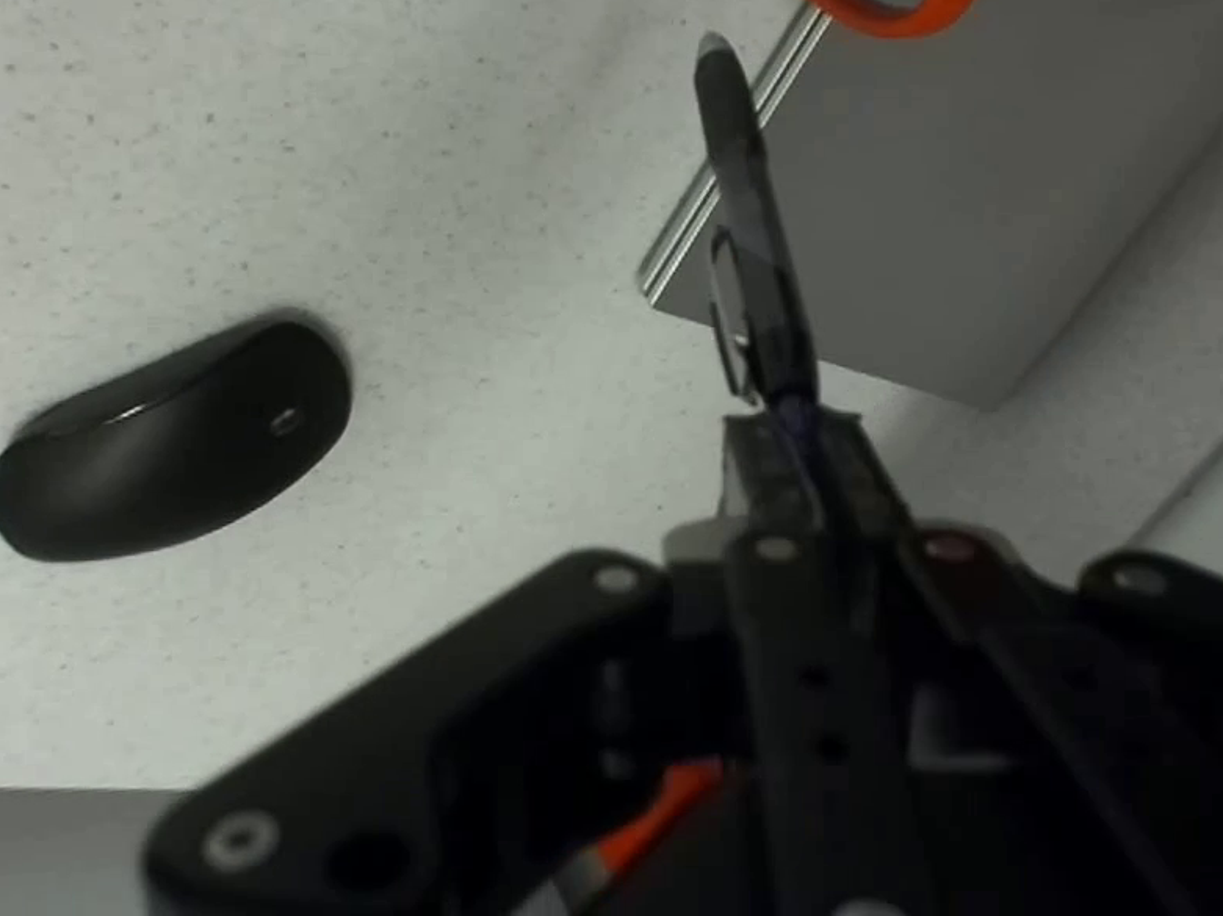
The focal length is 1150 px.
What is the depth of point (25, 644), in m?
0.403
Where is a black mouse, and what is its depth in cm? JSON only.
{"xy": [179, 443], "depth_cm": 35.4}
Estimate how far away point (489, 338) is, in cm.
41.4
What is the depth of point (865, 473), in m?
0.150
